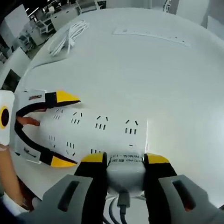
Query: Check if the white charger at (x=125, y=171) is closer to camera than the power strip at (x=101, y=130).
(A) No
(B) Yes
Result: B
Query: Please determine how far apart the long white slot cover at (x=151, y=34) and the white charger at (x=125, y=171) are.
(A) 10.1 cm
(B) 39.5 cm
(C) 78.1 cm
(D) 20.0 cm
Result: B
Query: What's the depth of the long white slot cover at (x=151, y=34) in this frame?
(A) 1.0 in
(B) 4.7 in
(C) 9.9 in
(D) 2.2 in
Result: C
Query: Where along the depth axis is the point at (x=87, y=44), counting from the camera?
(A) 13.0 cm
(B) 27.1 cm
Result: B
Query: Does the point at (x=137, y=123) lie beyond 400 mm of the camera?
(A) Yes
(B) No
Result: B
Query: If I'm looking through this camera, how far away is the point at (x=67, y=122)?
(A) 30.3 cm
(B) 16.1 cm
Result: B
